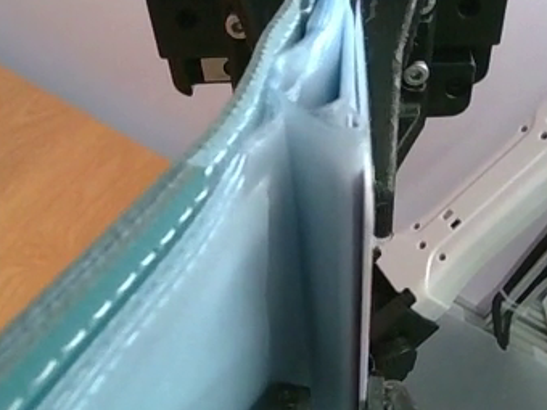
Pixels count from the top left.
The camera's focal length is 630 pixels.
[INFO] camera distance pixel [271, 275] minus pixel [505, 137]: -26.1 inches
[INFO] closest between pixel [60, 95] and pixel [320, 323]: pixel [320, 323]
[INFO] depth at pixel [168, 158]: 31.8 inches
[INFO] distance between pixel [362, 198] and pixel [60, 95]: 30.6 inches
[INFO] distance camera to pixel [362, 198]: 2.9 inches
